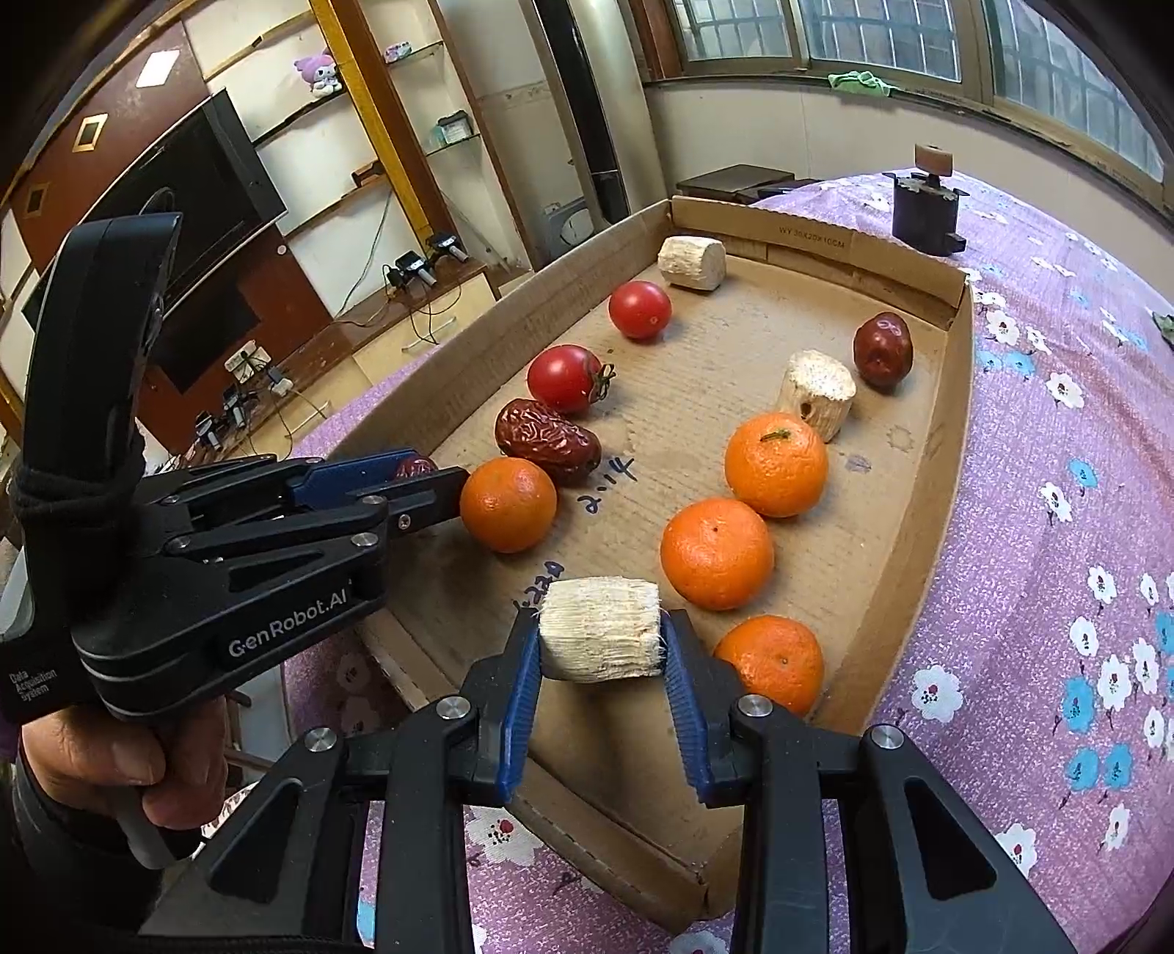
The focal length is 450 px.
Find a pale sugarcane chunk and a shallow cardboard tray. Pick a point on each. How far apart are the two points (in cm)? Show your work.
Pale sugarcane chunk: at (599, 639), depth ≈ 10.8 cm
Shallow cardboard tray: at (947, 470), depth ≈ 11.8 cm
Offset across the image ≈ 12.4 cm
Depth offset = 11.8 - 10.8 = 1.0 cm
Straight-line distance = √(offset across the image² + depth offset²) = √(12.4² + 1.0²) = 12.4 cm
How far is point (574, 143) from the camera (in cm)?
140.9
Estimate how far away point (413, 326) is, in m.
1.459
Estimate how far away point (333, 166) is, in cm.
118.3
